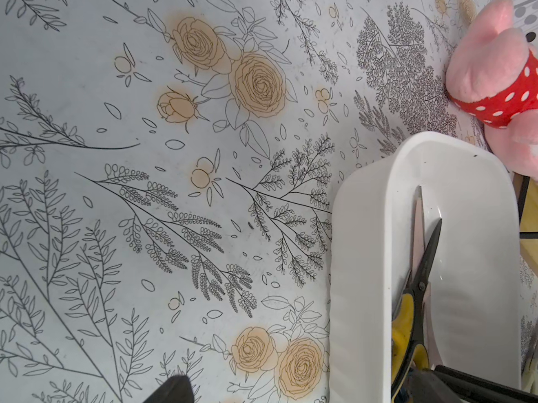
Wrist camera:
**Question:** Need the left-right offset of the scissors seen at (409, 351) wrt the fingertips. I need it in centimetres. A rough figure will do. Return JSON. Count left as positive.
**Answer:** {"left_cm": -9}

**Question:** Forward gap along the gripper's axis between gripper tips and the scissors seen at (409, 351) (centimetres)? A rough figure will do. Return JSON.
**Answer:** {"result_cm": 8}

